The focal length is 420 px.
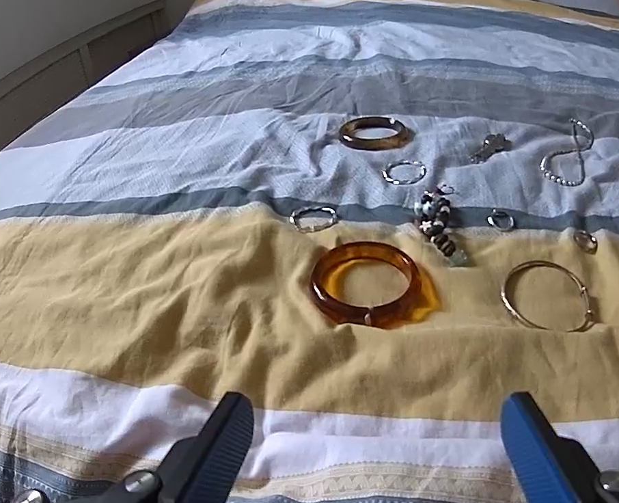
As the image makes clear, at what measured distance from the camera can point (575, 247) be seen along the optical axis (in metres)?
0.28

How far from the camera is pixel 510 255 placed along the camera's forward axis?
287mm

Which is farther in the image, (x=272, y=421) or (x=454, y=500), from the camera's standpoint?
(x=272, y=421)

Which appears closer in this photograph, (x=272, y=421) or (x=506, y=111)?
(x=272, y=421)

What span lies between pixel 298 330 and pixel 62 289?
8.88 inches

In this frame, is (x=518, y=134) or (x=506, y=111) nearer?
(x=518, y=134)

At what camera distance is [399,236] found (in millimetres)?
320

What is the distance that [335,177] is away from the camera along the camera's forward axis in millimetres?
390

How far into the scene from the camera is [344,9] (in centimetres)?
106.4

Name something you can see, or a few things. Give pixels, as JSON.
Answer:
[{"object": "silver chain", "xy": [569, 157]}, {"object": "brown bangle", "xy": [376, 133]}, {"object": "low wall ledge", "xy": [9, 99]}, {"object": "thin gold bangle", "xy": [548, 295]}, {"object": "amber bangle", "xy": [374, 285]}, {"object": "beaded bracelet", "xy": [439, 229]}]

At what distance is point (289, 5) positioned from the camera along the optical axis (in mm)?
1193

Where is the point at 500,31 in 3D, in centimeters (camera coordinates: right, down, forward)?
(43.1, -54.2, 83.4)

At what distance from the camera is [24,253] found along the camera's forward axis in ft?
1.23

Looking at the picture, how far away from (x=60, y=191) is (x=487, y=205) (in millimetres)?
479

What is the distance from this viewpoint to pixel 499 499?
152mm

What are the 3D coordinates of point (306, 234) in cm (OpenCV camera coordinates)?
(-0.3, -1.4, 33.2)

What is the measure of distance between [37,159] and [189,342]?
50.0 cm

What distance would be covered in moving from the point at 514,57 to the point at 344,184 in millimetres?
560
